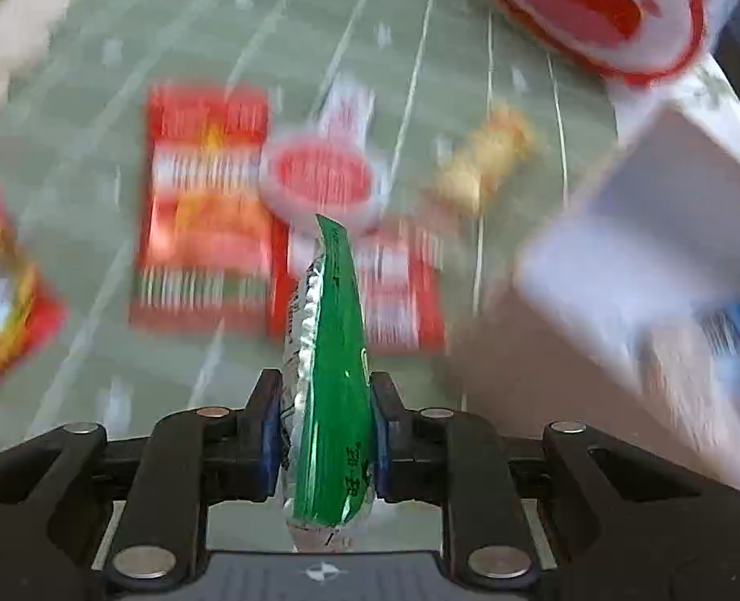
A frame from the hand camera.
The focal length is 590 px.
Comparing the spot at pixel [219, 47] and the spot at pixel [459, 206], the smaller distance from the camera belongs to the spot at pixel [459, 206].
Comparing the spot at pixel [371, 278] and the spot at pixel [381, 148], the smaller distance from the camera belongs to the spot at pixel [371, 278].
Comparing the spot at pixel [283, 295] and the spot at pixel [374, 156], the smaller distance from the camera belongs to the spot at pixel [283, 295].
The spot at pixel [382, 284] lies at a distance from the spot at pixel [371, 278] of about 5mm.
Measured from the camera, the spot at pixel [382, 284] is 261mm away.
The spot at pixel [459, 206] and the spot at pixel [283, 295] sit about 98mm from each other.
